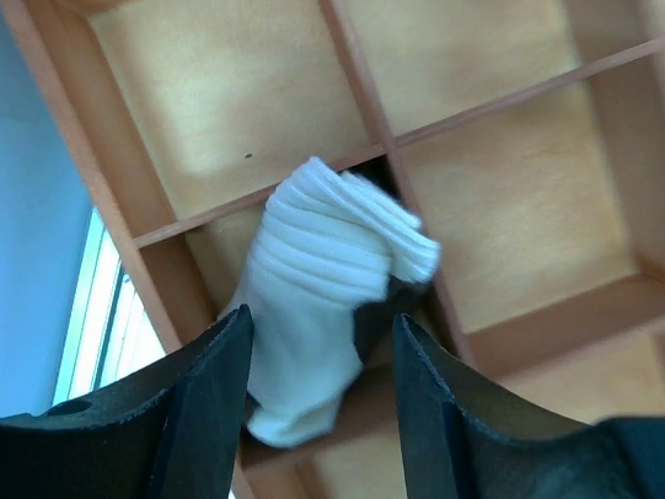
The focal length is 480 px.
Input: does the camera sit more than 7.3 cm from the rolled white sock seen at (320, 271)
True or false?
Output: true
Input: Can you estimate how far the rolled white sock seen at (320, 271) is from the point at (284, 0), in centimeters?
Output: 10.4 cm
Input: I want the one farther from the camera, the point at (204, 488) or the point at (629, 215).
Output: the point at (629, 215)
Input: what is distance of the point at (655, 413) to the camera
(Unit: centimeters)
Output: 20.4 cm
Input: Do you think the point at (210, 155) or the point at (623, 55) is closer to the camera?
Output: the point at (623, 55)
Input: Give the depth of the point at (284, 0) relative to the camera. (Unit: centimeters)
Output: 17.9 cm
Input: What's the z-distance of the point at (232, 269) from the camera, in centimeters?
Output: 19.8 cm
